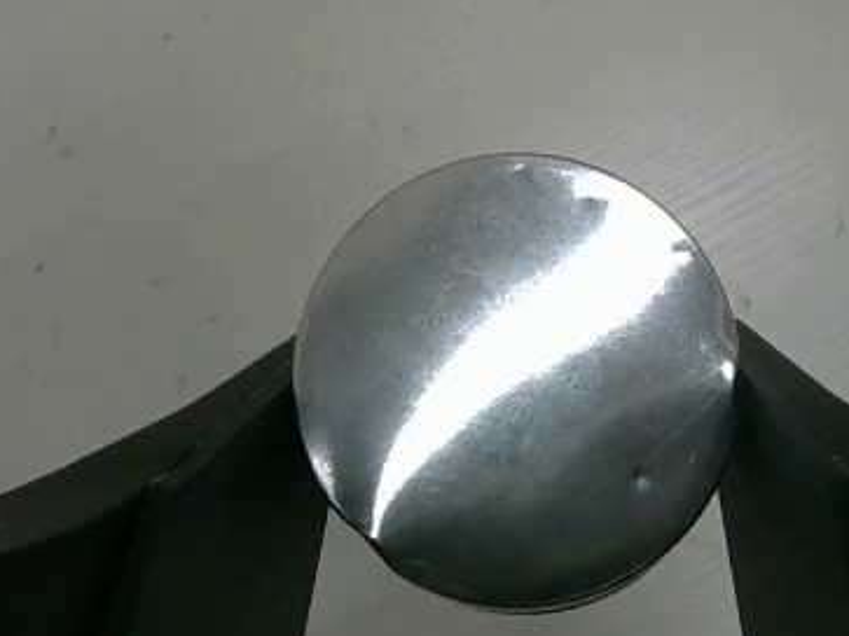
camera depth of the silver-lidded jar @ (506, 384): 110 mm.
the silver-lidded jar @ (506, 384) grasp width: 56 mm.
